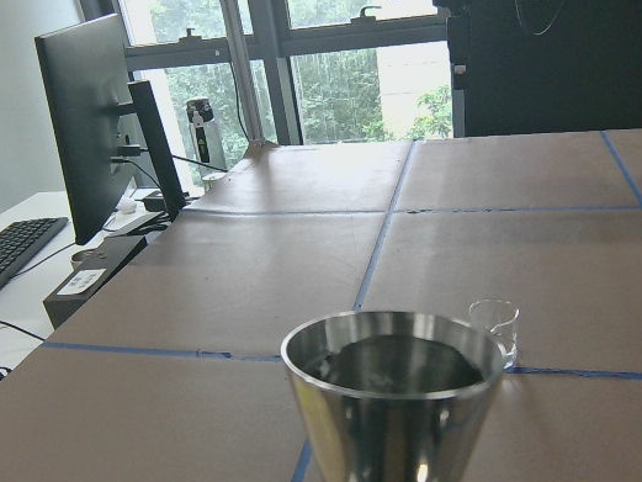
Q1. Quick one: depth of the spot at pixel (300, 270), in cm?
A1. 83.9

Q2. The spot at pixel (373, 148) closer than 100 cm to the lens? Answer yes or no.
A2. no

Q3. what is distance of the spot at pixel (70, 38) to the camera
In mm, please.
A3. 895

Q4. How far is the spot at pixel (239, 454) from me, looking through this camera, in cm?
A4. 53.6

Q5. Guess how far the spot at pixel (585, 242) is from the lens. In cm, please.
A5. 79.7

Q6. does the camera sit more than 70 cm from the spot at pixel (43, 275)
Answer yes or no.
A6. yes

